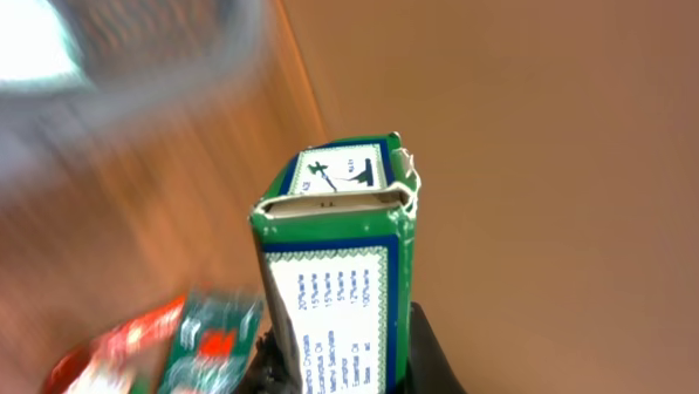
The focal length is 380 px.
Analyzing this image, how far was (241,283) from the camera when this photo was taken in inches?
23.37

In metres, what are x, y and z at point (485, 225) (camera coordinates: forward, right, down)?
(0.620, 0.222, 0.047)

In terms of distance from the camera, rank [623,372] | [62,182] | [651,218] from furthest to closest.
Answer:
[623,372], [651,218], [62,182]

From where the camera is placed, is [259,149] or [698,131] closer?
[698,131]

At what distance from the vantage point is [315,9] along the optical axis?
23.72 inches

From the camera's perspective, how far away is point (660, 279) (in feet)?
1.632

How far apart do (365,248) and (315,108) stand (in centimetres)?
66.5

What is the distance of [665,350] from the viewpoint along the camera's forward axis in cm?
54.3

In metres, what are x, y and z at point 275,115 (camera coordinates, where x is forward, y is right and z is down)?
(0.635, -0.123, -0.136)

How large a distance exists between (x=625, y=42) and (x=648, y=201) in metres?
0.194

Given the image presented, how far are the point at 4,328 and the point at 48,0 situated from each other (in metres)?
0.345

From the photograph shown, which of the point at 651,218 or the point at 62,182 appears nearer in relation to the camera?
the point at 62,182

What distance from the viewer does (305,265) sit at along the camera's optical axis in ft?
0.201

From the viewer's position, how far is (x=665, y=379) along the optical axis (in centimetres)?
56.7

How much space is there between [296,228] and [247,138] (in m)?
0.564

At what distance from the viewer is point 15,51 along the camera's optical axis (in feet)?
1.263

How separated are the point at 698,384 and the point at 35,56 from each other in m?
0.941

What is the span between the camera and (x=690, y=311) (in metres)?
0.495

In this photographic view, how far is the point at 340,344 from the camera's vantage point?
6.4 cm

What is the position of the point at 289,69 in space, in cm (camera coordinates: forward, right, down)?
(65.3, -10.3, -21.9)

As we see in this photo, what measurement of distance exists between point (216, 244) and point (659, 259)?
1.977ft

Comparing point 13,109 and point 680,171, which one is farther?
point 680,171

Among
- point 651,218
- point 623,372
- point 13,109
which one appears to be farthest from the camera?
point 623,372
